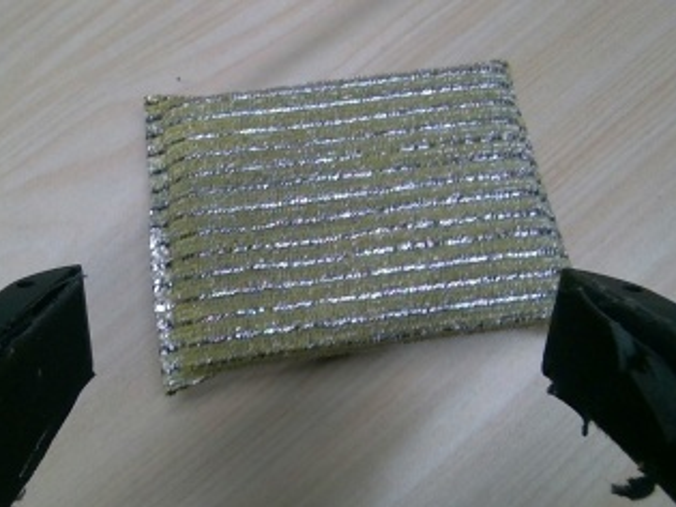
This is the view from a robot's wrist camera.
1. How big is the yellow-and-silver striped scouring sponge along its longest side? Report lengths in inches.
5.1
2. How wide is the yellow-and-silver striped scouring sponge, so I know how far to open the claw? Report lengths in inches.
3.5
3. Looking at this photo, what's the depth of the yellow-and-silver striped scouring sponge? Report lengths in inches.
5.7
